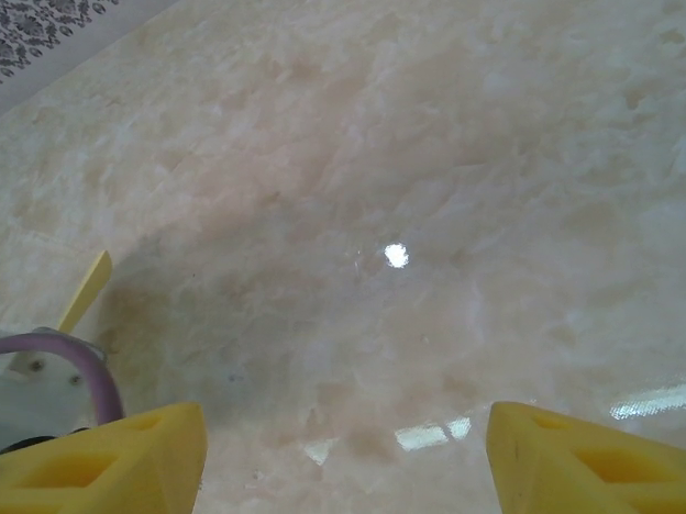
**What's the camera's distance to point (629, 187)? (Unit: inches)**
Approximately 10.2 inches.

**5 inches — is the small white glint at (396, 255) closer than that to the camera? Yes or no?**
no

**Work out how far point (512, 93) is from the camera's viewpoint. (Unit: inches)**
12.2 inches from the camera.

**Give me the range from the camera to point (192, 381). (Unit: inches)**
13.5 inches, roughly.

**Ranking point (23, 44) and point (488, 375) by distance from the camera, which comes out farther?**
The more distant is point (23, 44).

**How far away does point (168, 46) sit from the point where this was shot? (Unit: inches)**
The camera is 19.8 inches from point (168, 46).

